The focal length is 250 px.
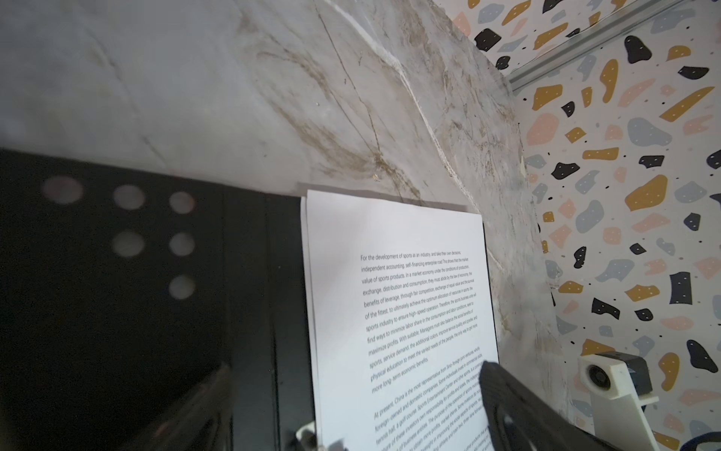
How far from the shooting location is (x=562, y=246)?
52.7 centimetres

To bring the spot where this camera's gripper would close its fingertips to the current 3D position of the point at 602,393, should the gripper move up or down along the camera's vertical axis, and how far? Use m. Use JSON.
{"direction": "down", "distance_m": 0.088}

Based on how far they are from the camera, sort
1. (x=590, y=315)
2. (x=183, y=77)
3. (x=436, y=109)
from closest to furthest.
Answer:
(x=183, y=77)
(x=436, y=109)
(x=590, y=315)

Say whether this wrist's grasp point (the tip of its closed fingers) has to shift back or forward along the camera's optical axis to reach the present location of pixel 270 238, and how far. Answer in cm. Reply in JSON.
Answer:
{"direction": "forward", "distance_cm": 2.3}

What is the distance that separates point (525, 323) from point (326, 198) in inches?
14.26

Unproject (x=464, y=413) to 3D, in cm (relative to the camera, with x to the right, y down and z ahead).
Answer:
(9.2, 13.7, 21.0)

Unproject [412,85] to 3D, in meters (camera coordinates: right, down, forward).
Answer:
(0.054, -0.132, 0.235)

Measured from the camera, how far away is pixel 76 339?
7.2 cm

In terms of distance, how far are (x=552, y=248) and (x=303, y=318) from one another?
61.2 centimetres

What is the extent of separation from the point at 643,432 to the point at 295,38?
1.307 ft

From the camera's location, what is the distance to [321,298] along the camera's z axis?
13.1cm

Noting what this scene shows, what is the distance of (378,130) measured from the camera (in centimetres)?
19.0

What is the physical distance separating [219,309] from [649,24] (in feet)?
2.376

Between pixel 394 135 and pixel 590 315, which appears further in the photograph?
pixel 590 315

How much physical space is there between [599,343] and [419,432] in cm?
56.4

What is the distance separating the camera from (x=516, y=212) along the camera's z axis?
0.405m

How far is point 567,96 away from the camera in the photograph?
0.498 m

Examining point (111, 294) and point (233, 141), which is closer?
point (111, 294)

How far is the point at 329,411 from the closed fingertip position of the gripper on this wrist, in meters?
0.045

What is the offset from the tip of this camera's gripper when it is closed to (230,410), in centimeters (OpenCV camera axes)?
(-4.5, 0.9, -0.2)

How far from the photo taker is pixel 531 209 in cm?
47.6

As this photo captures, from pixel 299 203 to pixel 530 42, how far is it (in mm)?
565

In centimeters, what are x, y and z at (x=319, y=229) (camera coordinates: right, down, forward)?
(-2.0, -0.4, 13.7)

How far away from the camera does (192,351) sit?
91 millimetres

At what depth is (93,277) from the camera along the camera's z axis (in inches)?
3.01

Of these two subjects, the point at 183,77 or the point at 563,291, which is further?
the point at 563,291

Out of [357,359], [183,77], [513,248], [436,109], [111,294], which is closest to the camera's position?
[111,294]
